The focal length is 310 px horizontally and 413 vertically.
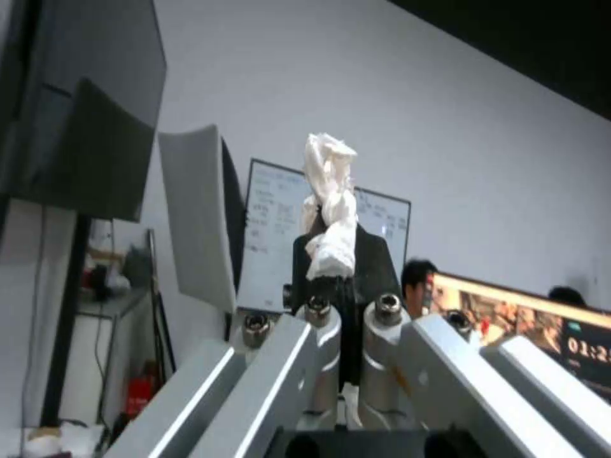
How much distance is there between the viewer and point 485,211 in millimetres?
3255

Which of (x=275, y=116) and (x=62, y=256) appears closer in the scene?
(x=62, y=256)

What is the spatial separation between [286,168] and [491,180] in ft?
7.214

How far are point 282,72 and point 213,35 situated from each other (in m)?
0.683

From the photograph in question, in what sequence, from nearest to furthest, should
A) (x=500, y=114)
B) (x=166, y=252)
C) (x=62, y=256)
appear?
(x=62, y=256)
(x=166, y=252)
(x=500, y=114)

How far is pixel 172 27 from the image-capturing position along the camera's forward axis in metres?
2.835

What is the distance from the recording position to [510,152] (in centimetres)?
337.6

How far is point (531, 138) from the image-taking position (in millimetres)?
3441

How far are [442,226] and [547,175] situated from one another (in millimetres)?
1402

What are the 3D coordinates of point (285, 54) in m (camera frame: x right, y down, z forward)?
(-0.192, -1.239, 3.013)

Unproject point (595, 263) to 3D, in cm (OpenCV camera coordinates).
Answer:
(325.6, 33.1, 344.4)

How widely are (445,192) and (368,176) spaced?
84.6 cm

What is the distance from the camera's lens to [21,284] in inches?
34.99

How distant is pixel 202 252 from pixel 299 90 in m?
1.872

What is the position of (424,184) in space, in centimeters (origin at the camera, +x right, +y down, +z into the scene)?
(121.4, -30.5, 316.2)

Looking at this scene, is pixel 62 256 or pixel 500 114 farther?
pixel 500 114

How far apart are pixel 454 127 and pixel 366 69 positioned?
105.2cm

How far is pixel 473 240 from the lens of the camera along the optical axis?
3202 millimetres

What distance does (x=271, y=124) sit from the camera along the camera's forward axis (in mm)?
2936

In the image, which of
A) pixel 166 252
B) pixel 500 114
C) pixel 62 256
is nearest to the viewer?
pixel 62 256

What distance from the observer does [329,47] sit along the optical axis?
310.1 cm

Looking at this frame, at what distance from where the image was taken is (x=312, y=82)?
3.042m
